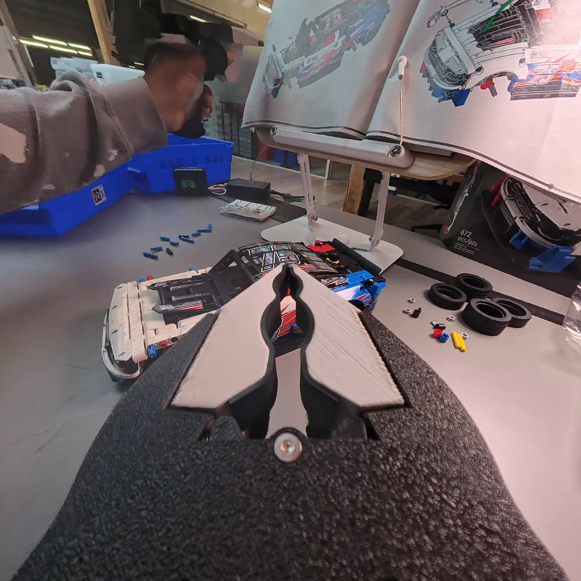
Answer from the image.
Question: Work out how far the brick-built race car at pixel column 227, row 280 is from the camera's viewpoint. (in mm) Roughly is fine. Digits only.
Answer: 240

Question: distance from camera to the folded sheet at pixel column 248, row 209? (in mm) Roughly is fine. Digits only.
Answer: 527

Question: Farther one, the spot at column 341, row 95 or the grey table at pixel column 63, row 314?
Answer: spot at column 341, row 95

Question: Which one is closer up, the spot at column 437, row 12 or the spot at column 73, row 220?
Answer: spot at column 437, row 12

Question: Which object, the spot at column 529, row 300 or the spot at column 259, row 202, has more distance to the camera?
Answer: spot at column 259, row 202

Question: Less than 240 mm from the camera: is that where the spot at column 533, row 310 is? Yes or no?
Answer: no

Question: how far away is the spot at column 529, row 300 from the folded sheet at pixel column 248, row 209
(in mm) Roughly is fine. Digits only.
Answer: 502

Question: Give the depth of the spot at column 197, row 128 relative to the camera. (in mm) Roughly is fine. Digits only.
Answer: 374

